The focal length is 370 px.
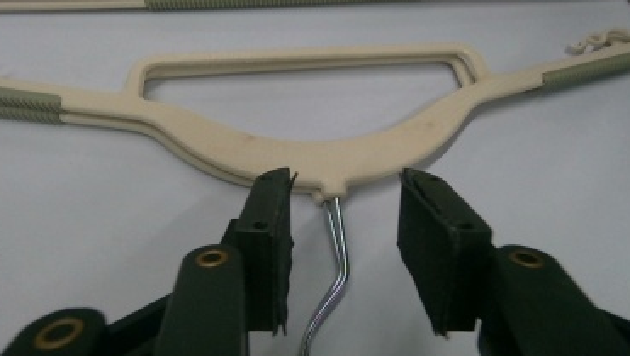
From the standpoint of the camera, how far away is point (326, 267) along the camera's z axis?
0.401 feet

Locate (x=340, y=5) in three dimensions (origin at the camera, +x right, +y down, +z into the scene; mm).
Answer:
(14, -92, 197)

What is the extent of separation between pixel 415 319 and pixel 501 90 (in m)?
0.11

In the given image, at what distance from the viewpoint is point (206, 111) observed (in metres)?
0.15

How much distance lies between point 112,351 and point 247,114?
0.11 m

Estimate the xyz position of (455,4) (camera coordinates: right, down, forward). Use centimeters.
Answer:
(7.8, -9.6, 20.4)

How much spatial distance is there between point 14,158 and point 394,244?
0.475 ft

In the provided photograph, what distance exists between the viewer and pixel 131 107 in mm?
145

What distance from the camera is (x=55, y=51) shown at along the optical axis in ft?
0.55

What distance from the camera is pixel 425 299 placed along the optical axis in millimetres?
85

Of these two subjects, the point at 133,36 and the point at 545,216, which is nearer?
the point at 545,216

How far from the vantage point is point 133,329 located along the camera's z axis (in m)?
0.06

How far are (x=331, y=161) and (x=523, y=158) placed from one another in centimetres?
8.0

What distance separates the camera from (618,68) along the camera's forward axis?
181 millimetres

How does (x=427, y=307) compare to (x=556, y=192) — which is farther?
(x=556, y=192)

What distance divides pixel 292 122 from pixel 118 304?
9.1cm

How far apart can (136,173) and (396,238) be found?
9.8cm

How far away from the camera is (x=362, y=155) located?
0.469 feet

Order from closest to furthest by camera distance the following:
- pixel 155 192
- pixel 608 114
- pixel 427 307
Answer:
pixel 427 307, pixel 155 192, pixel 608 114

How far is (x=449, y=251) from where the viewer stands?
7.3 centimetres

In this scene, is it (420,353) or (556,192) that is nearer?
(420,353)

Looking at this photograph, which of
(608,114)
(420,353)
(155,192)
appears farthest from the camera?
(608,114)

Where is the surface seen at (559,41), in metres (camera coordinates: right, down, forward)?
(0.127, -0.071, 0.192)
